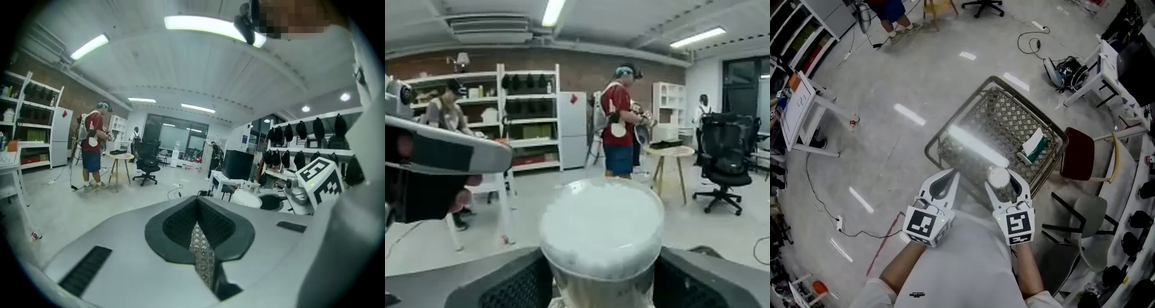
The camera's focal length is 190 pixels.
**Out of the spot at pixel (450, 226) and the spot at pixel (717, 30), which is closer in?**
The nearer one is the spot at pixel (450, 226).

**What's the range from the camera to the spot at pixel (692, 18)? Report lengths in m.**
Its depth is about 2.38 m.

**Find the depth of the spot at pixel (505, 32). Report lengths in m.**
I'd say 2.92 m.

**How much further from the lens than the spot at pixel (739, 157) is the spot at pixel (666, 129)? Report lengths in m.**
2.63 m, approximately.

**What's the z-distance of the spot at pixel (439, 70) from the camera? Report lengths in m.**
The camera is 3.23 m from the spot at pixel (439, 70).

